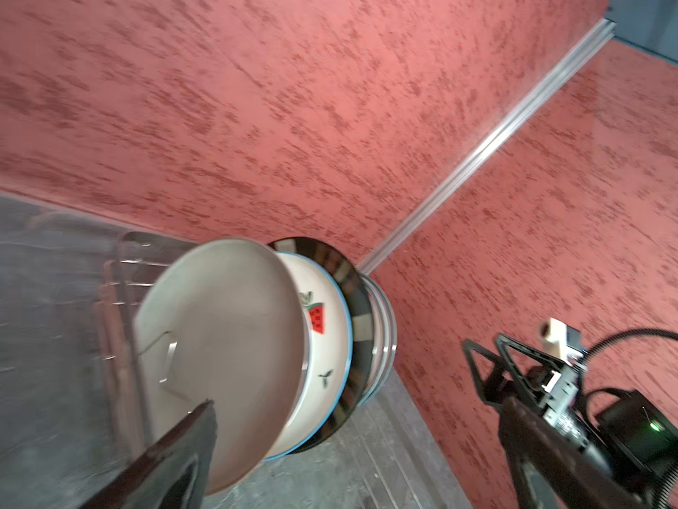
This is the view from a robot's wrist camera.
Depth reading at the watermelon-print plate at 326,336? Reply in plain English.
I'd say 32.0 cm.

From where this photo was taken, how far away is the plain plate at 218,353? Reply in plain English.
I'd say 27.5 cm.

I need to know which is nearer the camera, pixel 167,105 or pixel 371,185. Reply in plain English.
Pixel 167,105, by the look of it.

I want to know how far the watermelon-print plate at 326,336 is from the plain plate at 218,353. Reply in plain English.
About 10.8 cm apart.

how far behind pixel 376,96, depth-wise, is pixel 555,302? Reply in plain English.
About 13.3 cm further away.

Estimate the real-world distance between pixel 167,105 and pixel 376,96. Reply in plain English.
Around 32.8 cm, point to point.

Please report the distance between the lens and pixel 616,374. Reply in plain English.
Depth: 56.1 cm.

